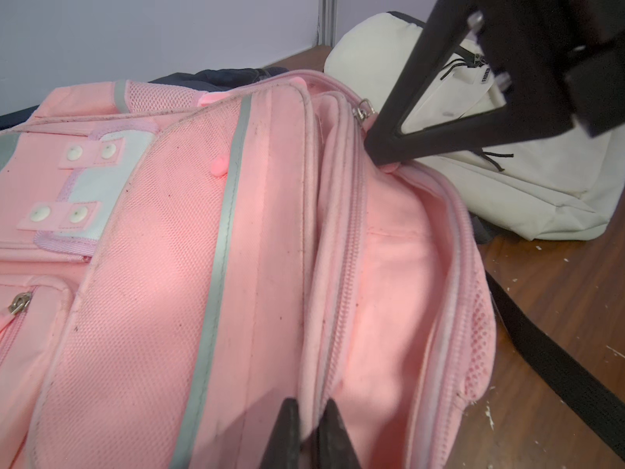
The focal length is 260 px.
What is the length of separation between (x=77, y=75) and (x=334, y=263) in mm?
515

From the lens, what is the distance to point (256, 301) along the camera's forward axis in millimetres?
114

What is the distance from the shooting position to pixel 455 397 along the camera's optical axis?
93mm

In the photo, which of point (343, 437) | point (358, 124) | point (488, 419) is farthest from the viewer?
point (488, 419)

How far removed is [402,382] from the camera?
4.00 inches

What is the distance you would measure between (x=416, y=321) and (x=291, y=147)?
0.10 m

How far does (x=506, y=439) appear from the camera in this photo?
0.18 m

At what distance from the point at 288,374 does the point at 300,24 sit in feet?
2.29

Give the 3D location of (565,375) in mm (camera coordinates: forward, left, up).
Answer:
(196, -186, -97)

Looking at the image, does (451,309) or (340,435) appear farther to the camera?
(451,309)

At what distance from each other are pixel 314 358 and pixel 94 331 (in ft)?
0.35

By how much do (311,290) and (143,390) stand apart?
83 mm

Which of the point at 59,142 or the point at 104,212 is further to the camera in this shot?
the point at 59,142

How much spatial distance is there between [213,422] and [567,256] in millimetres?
336

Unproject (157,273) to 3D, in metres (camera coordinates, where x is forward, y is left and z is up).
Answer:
(0.132, 0.080, -0.019)

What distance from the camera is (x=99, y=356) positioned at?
11.4 cm

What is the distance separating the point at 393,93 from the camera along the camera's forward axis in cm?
12.3

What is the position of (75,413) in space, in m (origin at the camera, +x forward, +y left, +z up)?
(0.104, 0.098, -0.069)

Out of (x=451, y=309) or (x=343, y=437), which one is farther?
(x=451, y=309)

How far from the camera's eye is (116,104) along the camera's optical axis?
0.701 feet

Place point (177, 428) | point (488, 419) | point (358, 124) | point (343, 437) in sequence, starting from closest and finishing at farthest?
point (343, 437) < point (177, 428) < point (358, 124) < point (488, 419)

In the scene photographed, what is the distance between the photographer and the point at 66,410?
0.343 ft

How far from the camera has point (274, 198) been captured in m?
0.13
